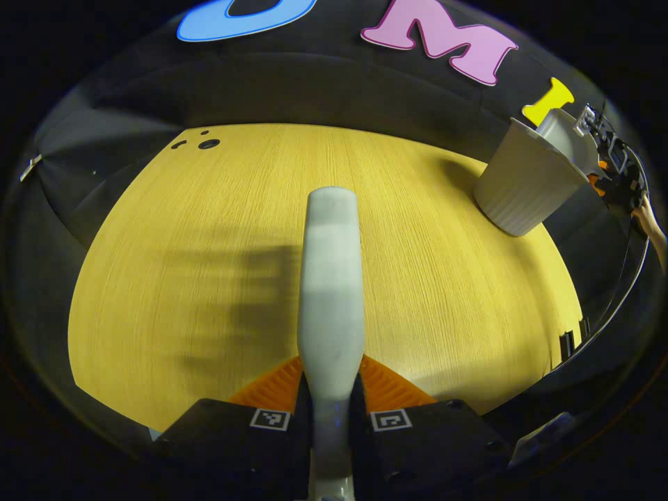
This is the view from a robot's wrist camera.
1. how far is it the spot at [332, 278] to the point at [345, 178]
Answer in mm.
About 327 mm apart.
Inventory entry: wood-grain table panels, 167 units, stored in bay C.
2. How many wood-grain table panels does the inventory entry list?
The entry lists 167 units of wood-grain table panels.
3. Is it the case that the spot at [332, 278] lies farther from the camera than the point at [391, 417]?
yes
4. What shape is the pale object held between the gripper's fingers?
Long and narrow, with a rounded end
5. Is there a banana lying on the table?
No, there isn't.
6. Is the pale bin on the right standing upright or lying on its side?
The bin is standing upright.
